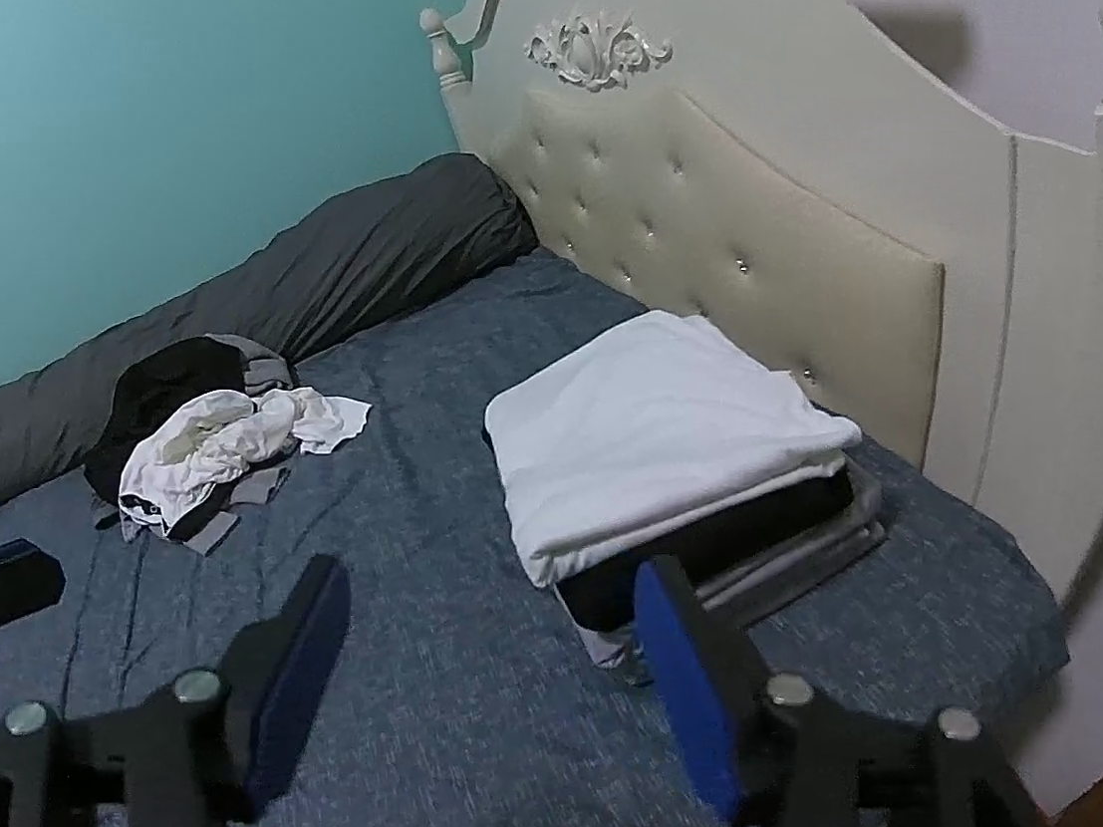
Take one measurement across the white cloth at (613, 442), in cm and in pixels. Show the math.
True span ≈ 24.2 cm
Opposite edges: (503, 486), (787, 374)
Apparent span = √((787 − 503)² + (486 − 374)²) = 305 px
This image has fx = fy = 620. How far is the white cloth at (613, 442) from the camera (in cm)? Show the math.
Distance from the camera = focal length × true span / apparent span = 620 × 24.2 / 305 = 49.2 cm
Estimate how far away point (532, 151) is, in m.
0.968
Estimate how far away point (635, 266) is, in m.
0.821
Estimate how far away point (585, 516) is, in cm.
38.8
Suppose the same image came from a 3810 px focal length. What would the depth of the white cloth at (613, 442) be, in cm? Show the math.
Distance from the camera = focal length × true span / apparent span = 3810 × 24.2 / 305 = 302.3 cm
